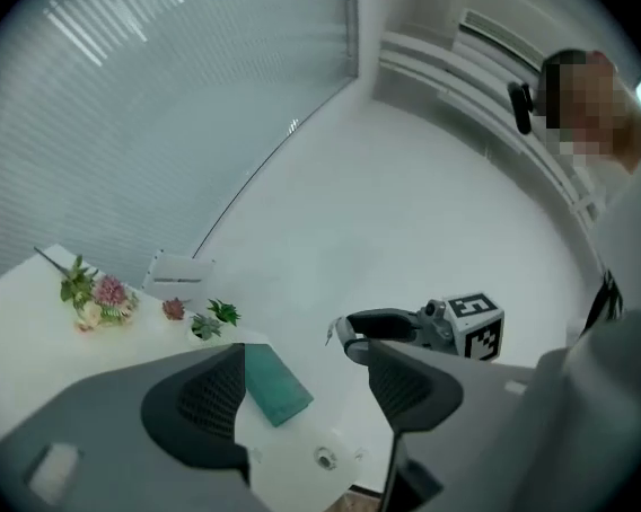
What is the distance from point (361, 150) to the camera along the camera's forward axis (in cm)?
110.2

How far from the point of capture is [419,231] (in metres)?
0.945

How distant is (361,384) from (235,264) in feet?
3.229

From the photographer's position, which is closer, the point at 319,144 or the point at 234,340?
the point at 234,340

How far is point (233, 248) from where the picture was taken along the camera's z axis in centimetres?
94.3

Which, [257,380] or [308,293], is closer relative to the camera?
[257,380]

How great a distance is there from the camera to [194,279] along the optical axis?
711 millimetres

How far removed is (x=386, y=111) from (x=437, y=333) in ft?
5.892

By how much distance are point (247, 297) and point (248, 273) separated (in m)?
0.137

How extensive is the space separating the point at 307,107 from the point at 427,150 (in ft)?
3.115

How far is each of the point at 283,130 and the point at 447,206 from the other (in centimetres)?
109.8

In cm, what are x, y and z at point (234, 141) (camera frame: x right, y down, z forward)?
(-33.7, -45.6, 56.0)

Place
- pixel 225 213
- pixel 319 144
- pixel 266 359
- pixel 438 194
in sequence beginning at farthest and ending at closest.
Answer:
pixel 319 144, pixel 438 194, pixel 225 213, pixel 266 359

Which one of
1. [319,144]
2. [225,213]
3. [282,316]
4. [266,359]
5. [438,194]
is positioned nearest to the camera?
[266,359]

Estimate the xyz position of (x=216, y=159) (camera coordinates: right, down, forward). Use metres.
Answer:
(-0.394, -0.372, 0.541)

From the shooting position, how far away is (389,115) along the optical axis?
119.7 centimetres

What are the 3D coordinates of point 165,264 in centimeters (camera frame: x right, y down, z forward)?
(-57.1, 2.6, 49.5)

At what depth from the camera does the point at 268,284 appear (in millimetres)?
918

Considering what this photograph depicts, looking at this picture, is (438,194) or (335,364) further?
(438,194)

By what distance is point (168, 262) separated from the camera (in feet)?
1.670

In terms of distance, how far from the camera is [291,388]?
1.280 feet

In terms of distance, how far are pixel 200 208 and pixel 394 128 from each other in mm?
1494

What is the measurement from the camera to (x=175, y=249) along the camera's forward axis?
0.578 m
